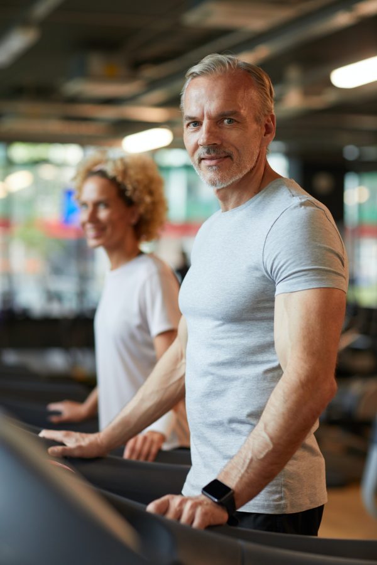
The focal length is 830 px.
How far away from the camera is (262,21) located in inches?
224

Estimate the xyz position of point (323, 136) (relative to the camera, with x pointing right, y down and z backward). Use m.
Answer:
(2.00, -2.17, -12.26)

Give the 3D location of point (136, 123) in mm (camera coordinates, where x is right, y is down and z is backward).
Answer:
(-753, -2276, -11844)

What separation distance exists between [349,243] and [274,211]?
43.2ft

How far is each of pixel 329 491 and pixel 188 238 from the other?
8427mm

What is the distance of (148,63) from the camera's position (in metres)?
8.91

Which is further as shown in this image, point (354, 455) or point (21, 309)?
point (21, 309)

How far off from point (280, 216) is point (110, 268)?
132cm

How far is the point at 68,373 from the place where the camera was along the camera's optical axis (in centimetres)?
1092

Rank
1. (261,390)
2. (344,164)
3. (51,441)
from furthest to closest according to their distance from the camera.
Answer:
(344,164)
(51,441)
(261,390)

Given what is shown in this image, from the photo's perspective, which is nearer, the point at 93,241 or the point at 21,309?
the point at 93,241

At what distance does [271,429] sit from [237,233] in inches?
15.2

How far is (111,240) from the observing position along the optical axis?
2.59m

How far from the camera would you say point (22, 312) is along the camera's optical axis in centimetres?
1252

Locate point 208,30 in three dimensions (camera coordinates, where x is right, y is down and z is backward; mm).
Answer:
(187, -2385, -7805)

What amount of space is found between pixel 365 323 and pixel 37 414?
5.64 meters

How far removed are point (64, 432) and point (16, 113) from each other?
9.54 m

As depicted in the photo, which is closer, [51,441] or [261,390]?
[261,390]

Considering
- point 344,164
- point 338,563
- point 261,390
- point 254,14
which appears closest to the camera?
point 338,563

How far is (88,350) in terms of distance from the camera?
12.5 metres

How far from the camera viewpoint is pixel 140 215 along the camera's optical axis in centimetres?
270

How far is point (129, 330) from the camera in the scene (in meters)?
2.43

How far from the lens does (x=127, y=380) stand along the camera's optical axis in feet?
7.93
